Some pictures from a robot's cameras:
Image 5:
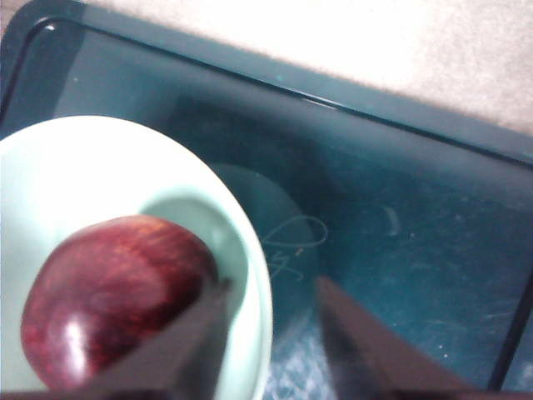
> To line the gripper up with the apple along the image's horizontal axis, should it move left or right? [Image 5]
left
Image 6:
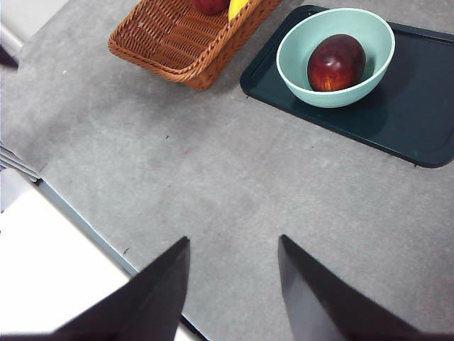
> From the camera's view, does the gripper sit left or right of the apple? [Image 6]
left
